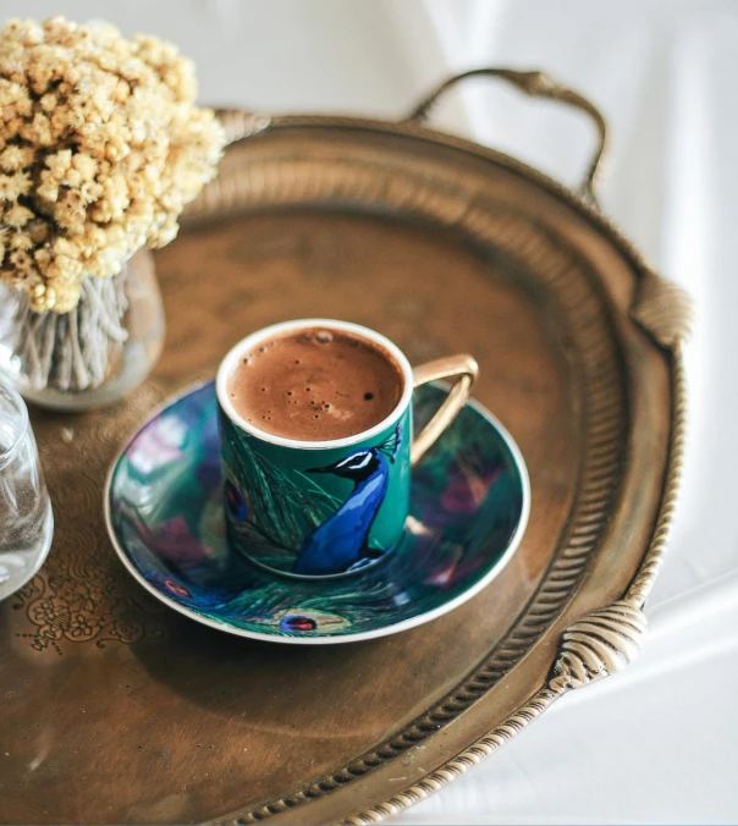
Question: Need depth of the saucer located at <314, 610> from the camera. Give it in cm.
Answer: 43.9

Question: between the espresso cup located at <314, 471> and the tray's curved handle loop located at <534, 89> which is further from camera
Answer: tray's curved handle loop

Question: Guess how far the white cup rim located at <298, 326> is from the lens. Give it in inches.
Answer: 18.5

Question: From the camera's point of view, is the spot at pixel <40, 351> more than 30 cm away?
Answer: Yes.

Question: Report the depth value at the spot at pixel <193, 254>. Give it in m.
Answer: 0.593

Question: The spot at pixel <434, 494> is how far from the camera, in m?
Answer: 0.483

